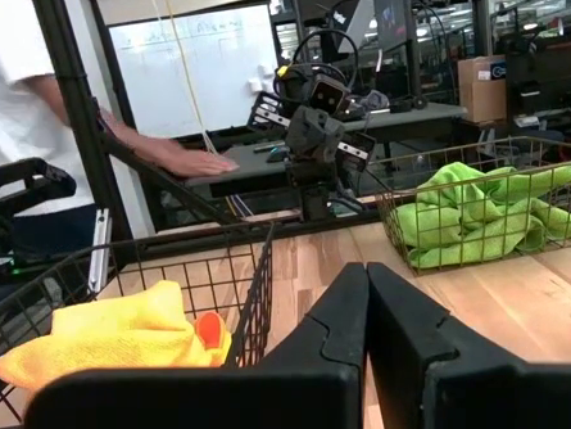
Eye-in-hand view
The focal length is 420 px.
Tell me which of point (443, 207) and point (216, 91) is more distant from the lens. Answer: Point (216, 91).
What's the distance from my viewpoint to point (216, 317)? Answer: 43.5 centimetres.
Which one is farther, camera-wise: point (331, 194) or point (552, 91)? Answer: Point (552, 91).
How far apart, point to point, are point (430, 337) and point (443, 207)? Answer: 48.8 centimetres.
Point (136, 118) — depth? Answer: 342.9 centimetres.
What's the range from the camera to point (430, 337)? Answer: 6.5 centimetres.
